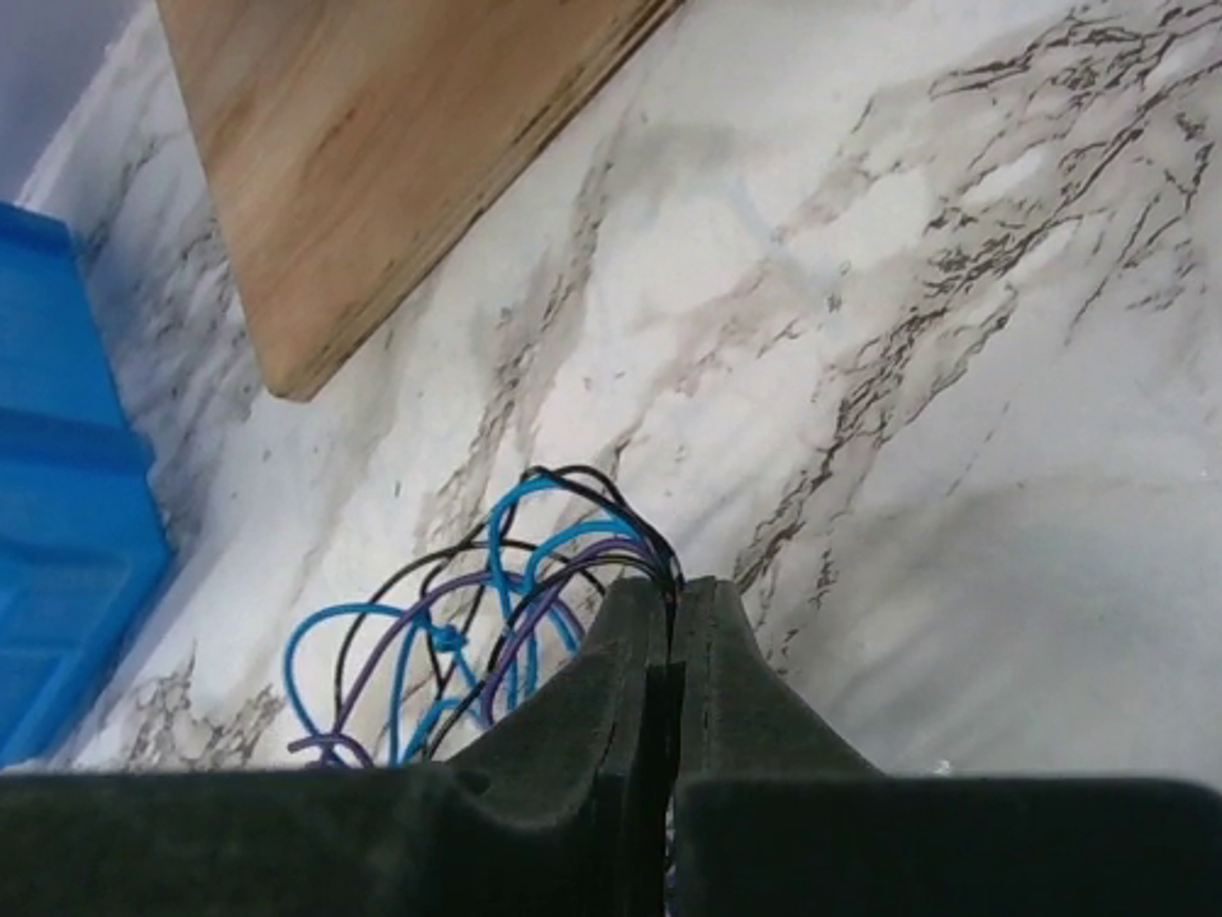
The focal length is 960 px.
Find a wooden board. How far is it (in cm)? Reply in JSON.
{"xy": [386, 47], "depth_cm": 28.9}
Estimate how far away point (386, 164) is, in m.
0.28
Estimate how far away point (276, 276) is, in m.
0.31
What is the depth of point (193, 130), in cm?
35.0
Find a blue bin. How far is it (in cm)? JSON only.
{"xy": [50, 542], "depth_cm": 30.2}
